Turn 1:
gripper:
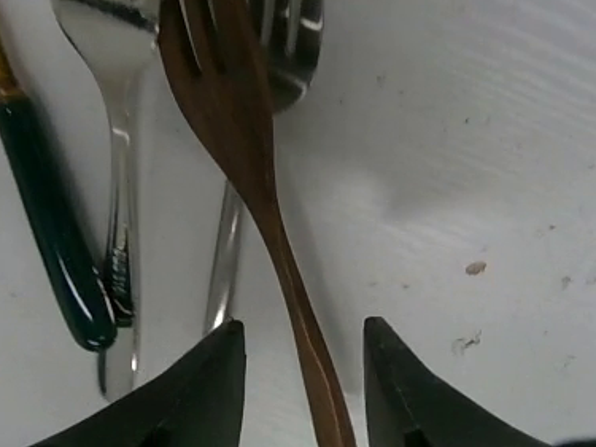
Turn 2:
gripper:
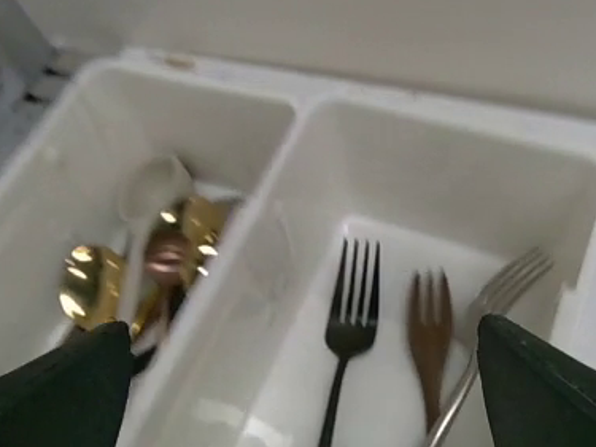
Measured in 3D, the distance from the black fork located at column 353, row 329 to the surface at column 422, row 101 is 17 cm.
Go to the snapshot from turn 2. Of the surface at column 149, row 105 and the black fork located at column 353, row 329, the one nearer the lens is the black fork located at column 353, row 329.
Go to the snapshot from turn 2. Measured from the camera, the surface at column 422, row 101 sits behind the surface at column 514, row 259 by 8 cm.
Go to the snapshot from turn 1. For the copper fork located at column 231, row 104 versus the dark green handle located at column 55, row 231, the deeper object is the dark green handle.
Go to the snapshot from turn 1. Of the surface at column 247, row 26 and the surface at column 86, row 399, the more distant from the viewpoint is the surface at column 86, row 399.
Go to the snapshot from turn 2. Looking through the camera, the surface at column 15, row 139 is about 51 cm away.
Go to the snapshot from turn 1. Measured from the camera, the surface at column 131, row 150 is 17 cm away.
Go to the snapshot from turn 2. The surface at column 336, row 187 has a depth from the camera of 34 cm.
